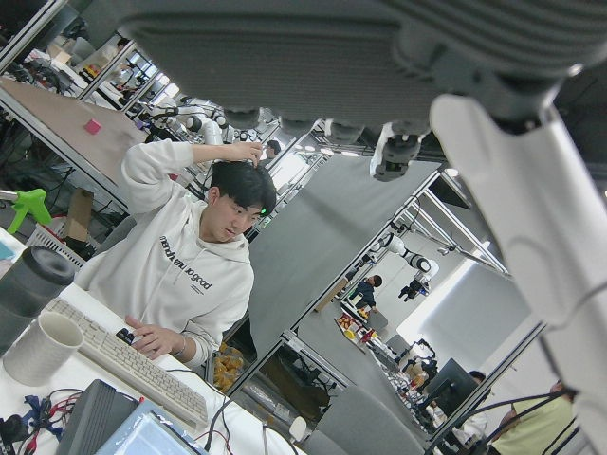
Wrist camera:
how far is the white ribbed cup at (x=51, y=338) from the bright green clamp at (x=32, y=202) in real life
43.4 cm
